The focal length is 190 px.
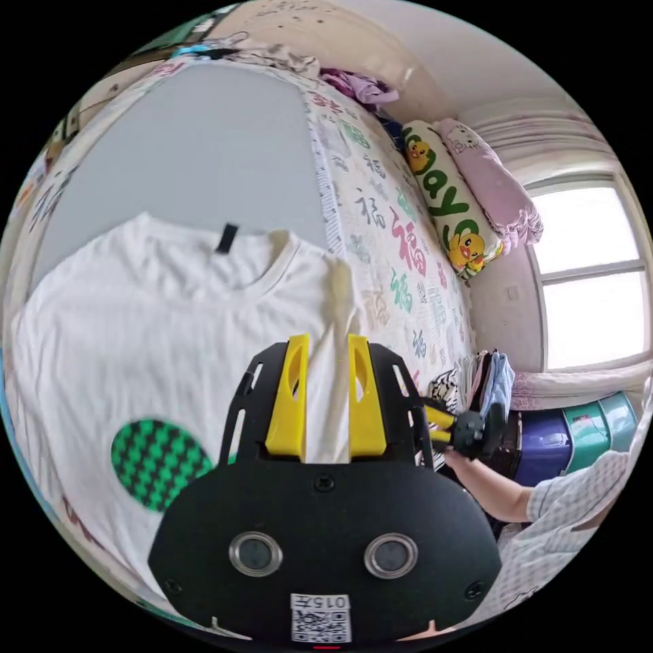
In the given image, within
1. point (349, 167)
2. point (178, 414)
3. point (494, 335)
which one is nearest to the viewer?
point (178, 414)

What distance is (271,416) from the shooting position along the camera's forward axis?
71 millimetres

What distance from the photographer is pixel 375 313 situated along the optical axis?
15.58 inches

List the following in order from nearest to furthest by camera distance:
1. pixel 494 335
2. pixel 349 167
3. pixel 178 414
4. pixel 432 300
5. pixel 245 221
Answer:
pixel 178 414, pixel 245 221, pixel 349 167, pixel 432 300, pixel 494 335

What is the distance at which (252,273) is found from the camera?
0.225 meters

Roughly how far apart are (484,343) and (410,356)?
4.244 feet

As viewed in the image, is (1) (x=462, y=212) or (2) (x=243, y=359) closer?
(2) (x=243, y=359)

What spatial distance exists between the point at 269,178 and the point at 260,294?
0.734 feet

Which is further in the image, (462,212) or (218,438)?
(462,212)

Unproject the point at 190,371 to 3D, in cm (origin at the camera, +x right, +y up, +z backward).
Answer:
(-14.8, -4.0, -16.8)

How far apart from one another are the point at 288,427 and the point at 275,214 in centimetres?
30.4

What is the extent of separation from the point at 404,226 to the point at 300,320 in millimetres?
557

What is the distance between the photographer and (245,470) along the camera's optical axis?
0.048 m

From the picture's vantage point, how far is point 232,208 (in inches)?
8.53

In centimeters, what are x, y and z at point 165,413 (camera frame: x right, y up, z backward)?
(-17.0, -8.2, -14.3)

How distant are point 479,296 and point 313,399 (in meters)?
1.634

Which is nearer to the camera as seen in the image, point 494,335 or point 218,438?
point 218,438

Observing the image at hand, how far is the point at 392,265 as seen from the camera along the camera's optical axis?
1.544 feet

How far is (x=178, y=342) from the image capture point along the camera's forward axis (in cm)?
16.4

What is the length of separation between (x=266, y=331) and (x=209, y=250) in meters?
0.125

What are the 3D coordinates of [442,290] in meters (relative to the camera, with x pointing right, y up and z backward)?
(0.498, 0.190, -0.748)

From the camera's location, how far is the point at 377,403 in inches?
3.02

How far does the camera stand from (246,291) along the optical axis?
0.717 feet
